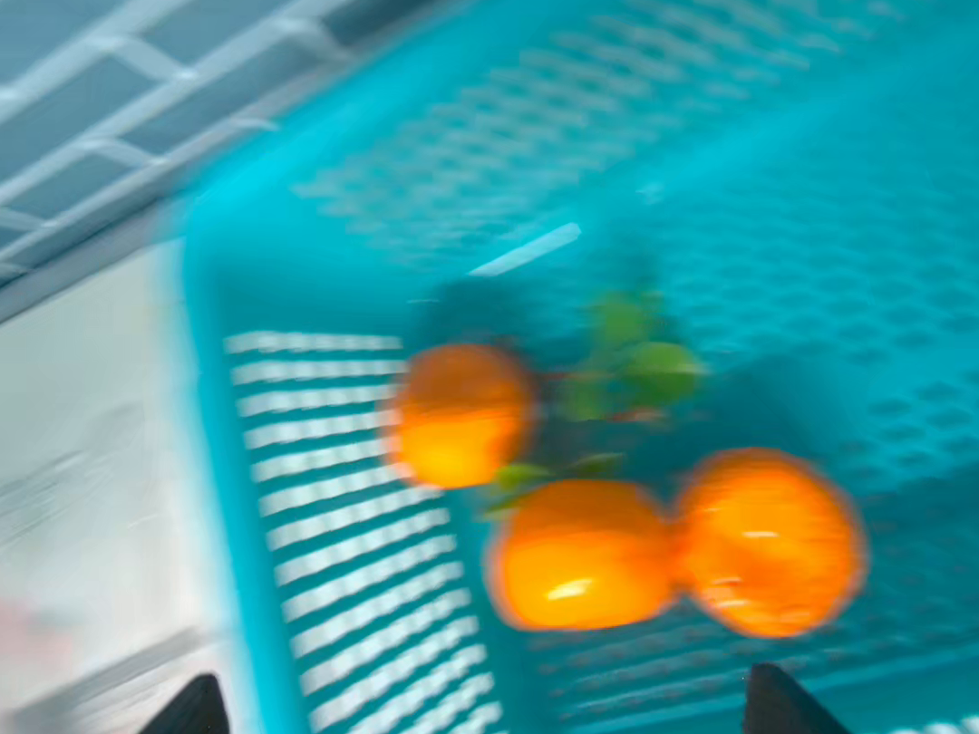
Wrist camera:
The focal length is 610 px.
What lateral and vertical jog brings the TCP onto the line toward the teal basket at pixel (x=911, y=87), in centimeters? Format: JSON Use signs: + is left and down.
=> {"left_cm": -16.3, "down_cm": -6.6}
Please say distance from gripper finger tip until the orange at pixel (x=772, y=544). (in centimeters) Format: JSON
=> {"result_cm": 13.7}
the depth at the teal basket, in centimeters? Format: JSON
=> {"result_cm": 22.8}
